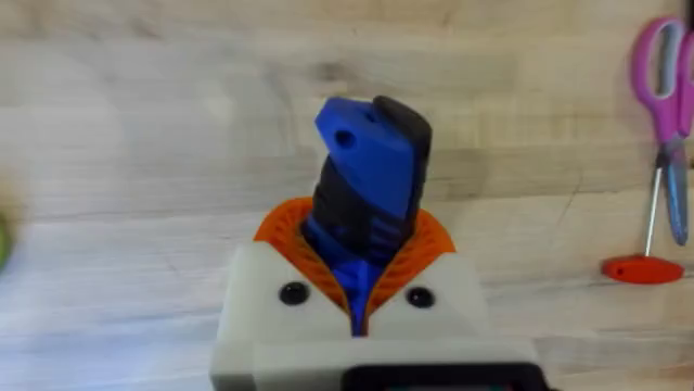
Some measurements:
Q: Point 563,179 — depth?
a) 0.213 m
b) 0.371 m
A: b
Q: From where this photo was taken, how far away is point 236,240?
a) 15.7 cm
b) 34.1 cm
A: b
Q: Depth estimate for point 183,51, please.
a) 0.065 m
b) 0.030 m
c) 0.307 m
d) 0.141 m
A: c
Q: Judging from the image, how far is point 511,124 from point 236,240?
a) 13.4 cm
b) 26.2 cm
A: b
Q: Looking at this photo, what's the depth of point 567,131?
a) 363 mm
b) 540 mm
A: a
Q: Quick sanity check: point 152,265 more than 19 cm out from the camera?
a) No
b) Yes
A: b
